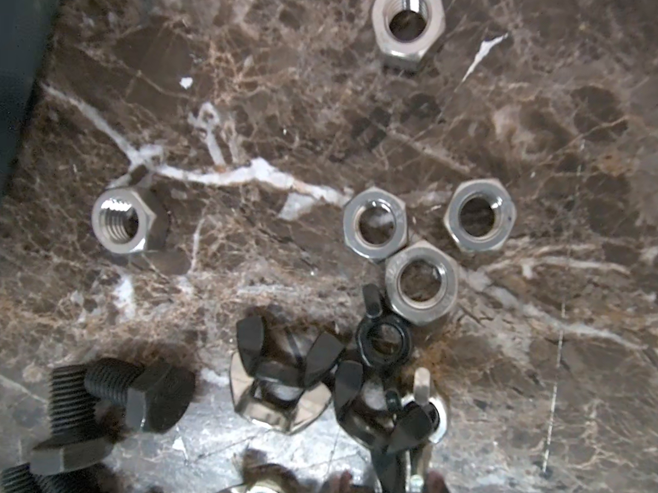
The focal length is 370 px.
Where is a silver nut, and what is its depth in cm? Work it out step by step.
Pixel: (407, 7)
Edges: (373, 30), (444, 15)
Span in the image = √((444 − 373)² + (30 − 15)²) = 73 px
Actual span ≈ 2.2 cm
Depth = focal length × actual span / span in the image = 370 × 2.2 / 73 = 11.2 cm
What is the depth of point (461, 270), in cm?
12.9
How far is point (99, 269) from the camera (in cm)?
14.1
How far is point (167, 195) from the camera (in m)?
0.14
